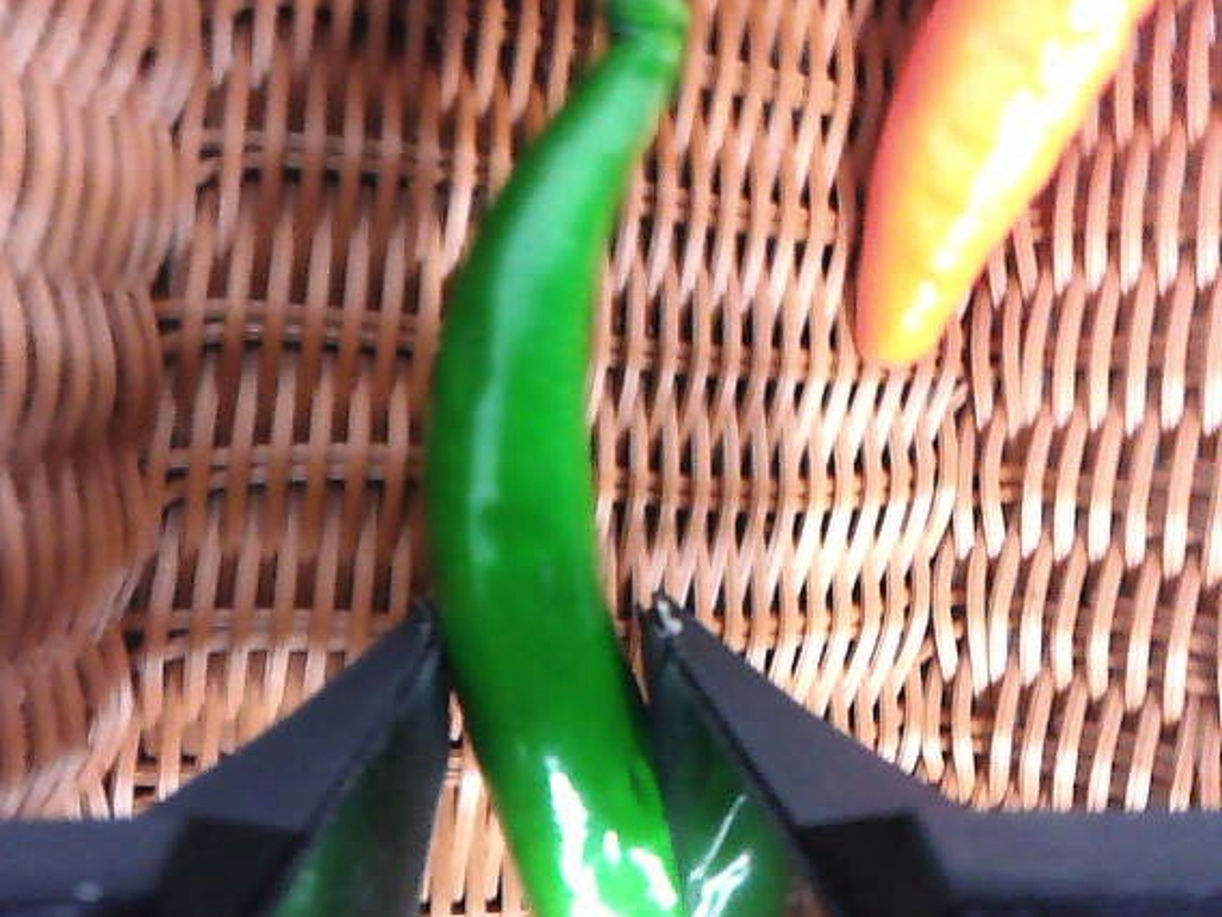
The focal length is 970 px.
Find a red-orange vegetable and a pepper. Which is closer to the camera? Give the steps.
Red-orange vegetable: pixel (997, 95), depth ≈ 14.1 cm
Pepper: pixel (534, 558), depth ≈ 11.0 cm
Depths: 11.0 < 14.1
Answer: pepper
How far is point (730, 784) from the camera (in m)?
0.083
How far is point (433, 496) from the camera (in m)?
0.116
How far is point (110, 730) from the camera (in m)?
0.128
